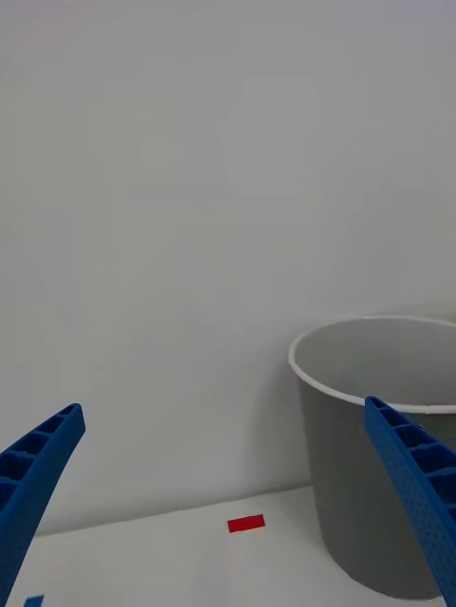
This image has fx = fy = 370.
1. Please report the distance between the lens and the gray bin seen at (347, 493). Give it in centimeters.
Roughly 35.0 cm
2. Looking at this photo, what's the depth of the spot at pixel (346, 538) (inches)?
Roughly 14.8 in
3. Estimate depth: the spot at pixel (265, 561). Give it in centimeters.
Roughly 41.7 cm
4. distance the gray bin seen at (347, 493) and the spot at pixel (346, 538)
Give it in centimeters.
Roughly 6.5 cm
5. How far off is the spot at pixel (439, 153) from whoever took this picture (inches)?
Roughly 17.0 in
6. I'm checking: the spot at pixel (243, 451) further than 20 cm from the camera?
Yes
